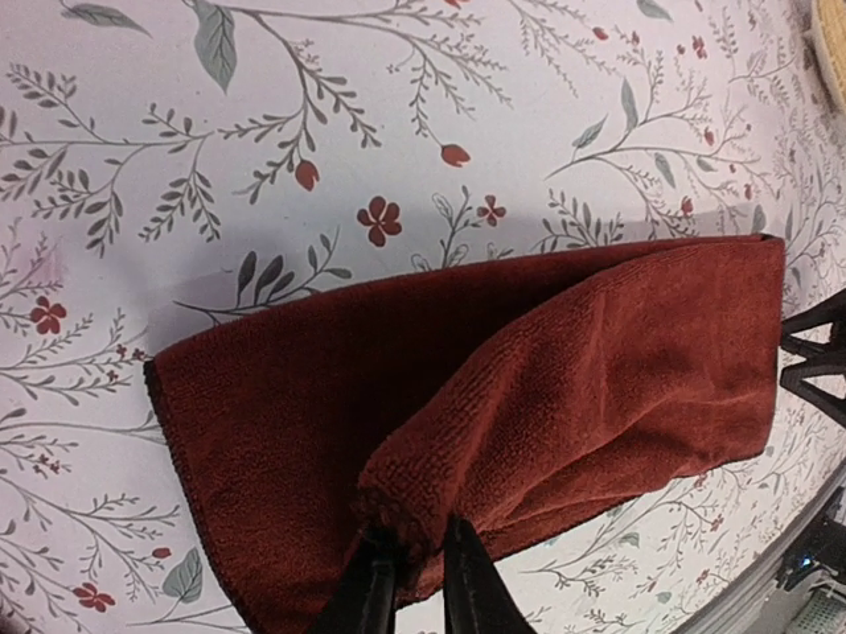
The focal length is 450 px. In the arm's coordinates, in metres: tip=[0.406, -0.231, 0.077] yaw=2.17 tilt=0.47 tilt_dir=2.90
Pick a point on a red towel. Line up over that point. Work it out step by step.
Red towel: at (521, 395)
Going straight down, the gripper lands at: (353, 430)
Gap right in the picture ≈ 0.051 m
Gap up in the picture ≈ 0.016 m
Picture right, in the arm's axes = (cos(yaw), sin(yaw)) = (cos(2.17), sin(2.17)) = (-0.564, 0.826)
Picture up, in the arm's axes = (-sin(yaw), cos(yaw)) = (-0.826, -0.564)
Move = gap right × picture right + gap up × picture up = 0.051 × (-0.564, 0.826) + 0.016 × (-0.826, -0.564) = (-0.042, 0.033) m
Target = tip + move = (0.406, -0.231) + (-0.042, 0.033) = (0.364, -0.198) m
Distance to move = √((-0.042)² + 0.033²) = 0.053 m
Lined up already (within 0.02 m)? 0.053 ≥ 0.02, so no
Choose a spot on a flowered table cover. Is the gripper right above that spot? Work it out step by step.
Flowered table cover: at (228, 159)
Going straight down, the gripper lands at: (353, 430)
Gap right in the picture ≈ -0.040 m
Gap up in the picture ≈ 0.096 m
Picture right, in the arm's axes = (cos(yaw), sin(yaw)) = (cos(2.17), sin(2.17)) = (-0.564, 0.826)
Picture up, in the arm's axes = (-sin(yaw), cos(yaw)) = (-0.826, -0.564)
Move = gap right × picture right + gap up × picture up = -0.040 × (-0.564, 0.826) + 0.096 × (-0.826, -0.564) = (-0.057, -0.087) m
Target = tip + move = (0.406, -0.231) + (-0.057, -0.087) = (0.349, -0.318) m
Distance to move = √((-0.057)² + (-0.087)²) = 0.104 m
Lined up (within 0.02 m)? 0.104 ≥ 0.02, so no
